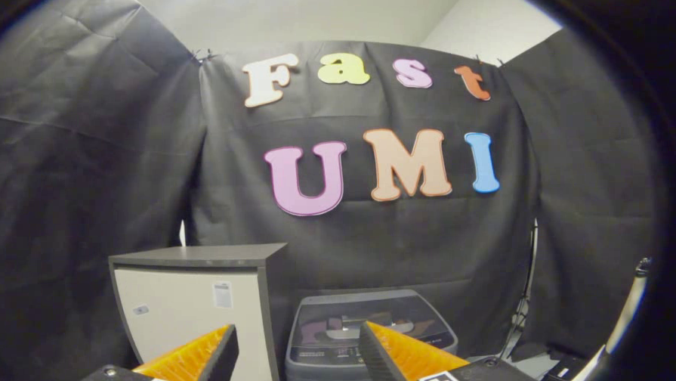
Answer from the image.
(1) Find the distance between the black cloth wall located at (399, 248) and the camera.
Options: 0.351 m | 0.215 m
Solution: 0.351 m
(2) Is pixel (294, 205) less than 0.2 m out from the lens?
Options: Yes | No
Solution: No
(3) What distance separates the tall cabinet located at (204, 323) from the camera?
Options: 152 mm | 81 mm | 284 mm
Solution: 152 mm
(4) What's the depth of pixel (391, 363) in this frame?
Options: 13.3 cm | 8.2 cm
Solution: 8.2 cm
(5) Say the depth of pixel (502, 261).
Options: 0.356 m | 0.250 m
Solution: 0.356 m
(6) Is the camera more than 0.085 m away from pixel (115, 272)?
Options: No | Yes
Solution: Yes
